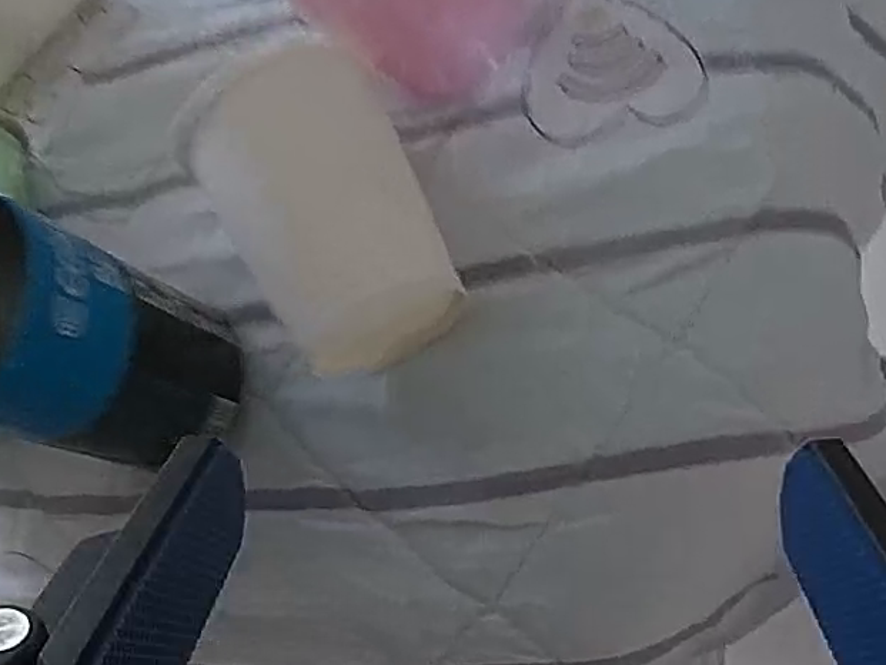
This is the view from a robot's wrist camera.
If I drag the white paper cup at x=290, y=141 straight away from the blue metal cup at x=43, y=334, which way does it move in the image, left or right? right
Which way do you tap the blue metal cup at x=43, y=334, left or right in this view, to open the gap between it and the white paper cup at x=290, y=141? left
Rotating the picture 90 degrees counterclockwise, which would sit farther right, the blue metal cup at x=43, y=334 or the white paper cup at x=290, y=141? the blue metal cup
